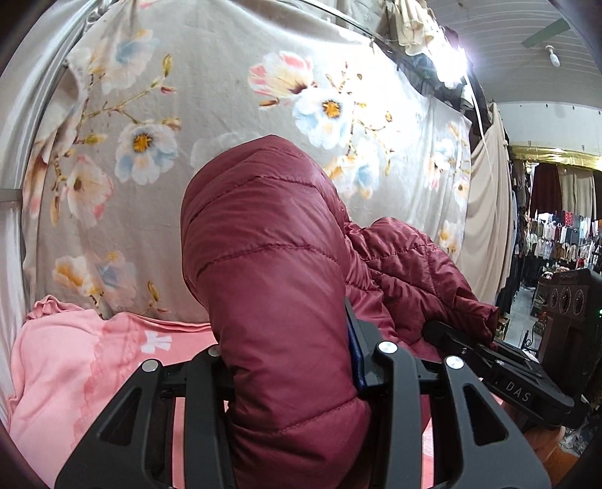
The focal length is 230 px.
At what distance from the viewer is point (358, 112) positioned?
26.64 inches

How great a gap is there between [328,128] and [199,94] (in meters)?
0.382

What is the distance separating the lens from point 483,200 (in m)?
0.928

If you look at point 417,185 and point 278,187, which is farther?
point 417,185

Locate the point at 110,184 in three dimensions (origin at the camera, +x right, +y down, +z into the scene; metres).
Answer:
(-0.467, -0.145, 0.411)

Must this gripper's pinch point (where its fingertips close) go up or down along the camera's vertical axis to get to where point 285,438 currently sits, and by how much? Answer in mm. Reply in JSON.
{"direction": "down", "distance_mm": 20}

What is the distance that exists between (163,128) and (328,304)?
570 millimetres

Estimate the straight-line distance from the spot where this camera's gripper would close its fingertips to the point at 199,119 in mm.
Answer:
529

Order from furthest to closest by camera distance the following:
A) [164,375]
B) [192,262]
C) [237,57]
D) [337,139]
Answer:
[337,139] > [237,57] > [192,262] > [164,375]

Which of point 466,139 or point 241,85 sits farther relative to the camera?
point 466,139

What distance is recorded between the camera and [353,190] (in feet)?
2.501

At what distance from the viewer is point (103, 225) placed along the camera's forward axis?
430 millimetres

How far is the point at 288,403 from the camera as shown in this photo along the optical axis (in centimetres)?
5.5

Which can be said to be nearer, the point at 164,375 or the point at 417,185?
the point at 164,375

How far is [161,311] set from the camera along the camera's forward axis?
59.3 cm

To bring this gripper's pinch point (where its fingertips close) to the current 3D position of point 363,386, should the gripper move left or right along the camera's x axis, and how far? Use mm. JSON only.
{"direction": "right", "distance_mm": 20}

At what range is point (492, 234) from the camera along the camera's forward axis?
0.950 meters

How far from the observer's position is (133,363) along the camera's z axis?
42.3cm

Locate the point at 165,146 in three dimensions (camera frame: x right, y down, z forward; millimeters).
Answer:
(-321, -232, 448)

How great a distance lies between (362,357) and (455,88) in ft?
4.660

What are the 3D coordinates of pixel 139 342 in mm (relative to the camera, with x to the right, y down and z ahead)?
(-461, 281, 499)

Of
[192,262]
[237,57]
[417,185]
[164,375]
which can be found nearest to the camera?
[164,375]

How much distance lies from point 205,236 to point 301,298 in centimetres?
4.4

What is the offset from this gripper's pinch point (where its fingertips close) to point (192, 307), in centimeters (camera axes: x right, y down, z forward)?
(-32.7, 15.8, 49.6)

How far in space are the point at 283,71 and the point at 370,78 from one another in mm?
373

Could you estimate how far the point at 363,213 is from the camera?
0.818 m
